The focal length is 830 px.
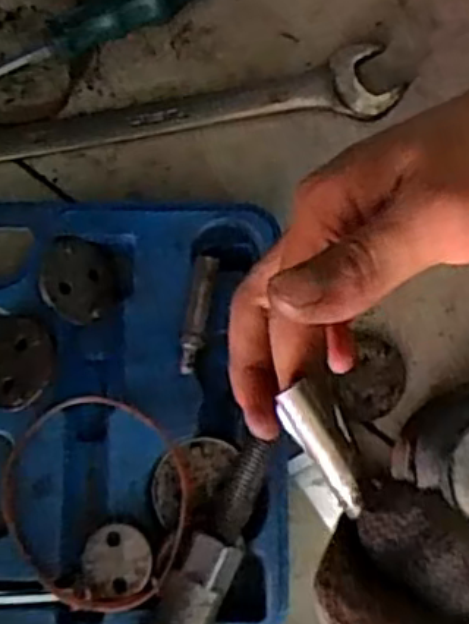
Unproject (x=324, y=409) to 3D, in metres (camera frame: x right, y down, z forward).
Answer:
(0.027, 0.028, 0.253)

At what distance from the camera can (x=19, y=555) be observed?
14.83 inches

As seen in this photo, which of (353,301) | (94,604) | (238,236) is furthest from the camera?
(238,236)

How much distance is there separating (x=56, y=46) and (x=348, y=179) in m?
0.22

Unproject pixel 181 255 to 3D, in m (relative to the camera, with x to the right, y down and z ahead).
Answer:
(-0.025, -0.027, 0.395)

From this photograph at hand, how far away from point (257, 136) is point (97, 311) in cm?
12.5

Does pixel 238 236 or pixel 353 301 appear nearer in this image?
pixel 353 301

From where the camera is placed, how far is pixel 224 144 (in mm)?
432

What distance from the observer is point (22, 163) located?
42.1cm

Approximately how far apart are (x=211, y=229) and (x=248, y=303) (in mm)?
112

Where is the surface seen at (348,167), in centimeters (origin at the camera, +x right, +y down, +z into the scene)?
(3.6, -4.6, 26.2)

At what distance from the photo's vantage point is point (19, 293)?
0.39 m

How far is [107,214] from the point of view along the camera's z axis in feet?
1.30

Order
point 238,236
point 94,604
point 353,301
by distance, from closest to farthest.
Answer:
point 353,301 → point 94,604 → point 238,236

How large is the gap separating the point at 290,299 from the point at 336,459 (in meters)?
0.05

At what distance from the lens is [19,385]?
1.226 ft

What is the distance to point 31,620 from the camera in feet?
1.22

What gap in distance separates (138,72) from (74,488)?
212 millimetres

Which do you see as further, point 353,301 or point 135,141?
point 135,141

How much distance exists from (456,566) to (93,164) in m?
0.28

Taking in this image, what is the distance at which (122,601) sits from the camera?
0.37 meters

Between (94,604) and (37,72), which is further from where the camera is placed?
(37,72)

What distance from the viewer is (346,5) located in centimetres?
44.3
